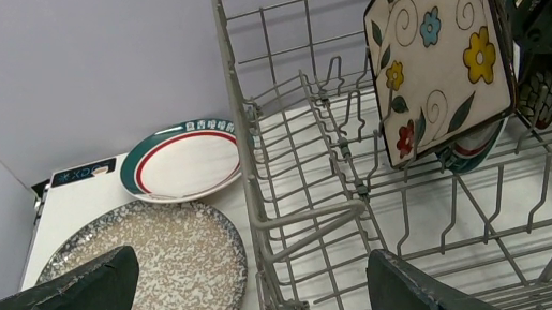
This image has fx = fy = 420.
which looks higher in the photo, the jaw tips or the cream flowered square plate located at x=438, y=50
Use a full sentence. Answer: In the photo, the cream flowered square plate located at x=438, y=50 appears higher than the jaw tips.
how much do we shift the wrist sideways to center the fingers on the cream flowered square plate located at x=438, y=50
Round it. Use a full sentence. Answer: The left/right displacement of the cream flowered square plate located at x=438, y=50 relative to the tool tip is 0.17 metres right.
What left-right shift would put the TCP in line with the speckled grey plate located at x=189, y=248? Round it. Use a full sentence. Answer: The TCP must translate sideways to align with the speckled grey plate located at x=189, y=248, by 0.09 metres left.
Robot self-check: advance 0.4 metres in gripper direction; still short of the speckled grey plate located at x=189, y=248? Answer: No
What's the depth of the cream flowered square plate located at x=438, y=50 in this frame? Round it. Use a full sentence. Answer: Seen from the camera, the cream flowered square plate located at x=438, y=50 lies at a depth of 0.40 metres.
